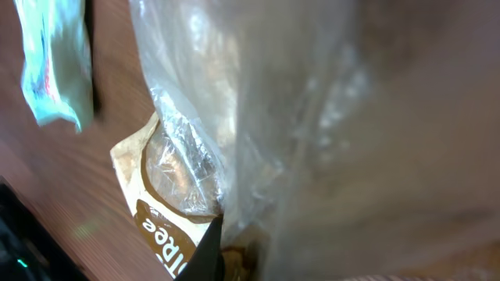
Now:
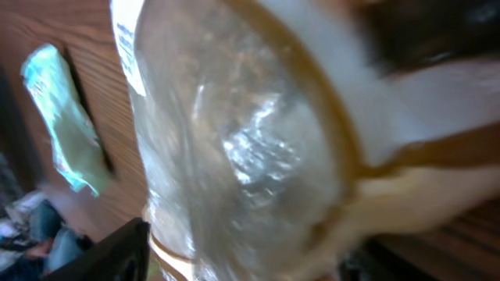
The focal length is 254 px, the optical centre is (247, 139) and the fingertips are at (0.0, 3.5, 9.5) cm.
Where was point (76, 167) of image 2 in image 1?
[65, 92]
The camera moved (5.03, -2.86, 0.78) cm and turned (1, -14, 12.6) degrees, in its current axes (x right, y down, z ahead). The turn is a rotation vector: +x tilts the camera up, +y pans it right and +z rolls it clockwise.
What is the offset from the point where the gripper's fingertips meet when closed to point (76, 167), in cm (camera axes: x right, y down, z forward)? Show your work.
Match in image 1: (65, 92)
Lens distortion: small
Without the rotation = (65, 92) rotated by (-1, 14, -12.6) degrees = (142, 132)
Disparity in x = 142 − 76 = 66 px
Pixels from centre = 142 − 247 = -105 px
Depth = (focal length × move right − pixels from centre × move ahead) ÷ disparity = (254 × 5.03 − (-105) × 0.78) ÷ 66 = (1277.62 − (-81.9)) ÷ 66 = 1359.52 ÷ 66 = 20.6 cm
Right of the camera = (x − centre x) × depth ÷ focal length = (76 − 247) × 20.6 ÷ 254 = -13.9 cm
Down from the camera = (y − centre y) × depth ÷ focal length = (167 − 139) × 20.6 ÷ 254 = 2.3 cm
Offset = (right, down, depth) − fingertips = (-13.9, 2.3, 20.6) − (0.0, 3.5, 9.5) = (-13.9, -1.2, 11.1) cm
Would the fingertips close on that exact spot? no
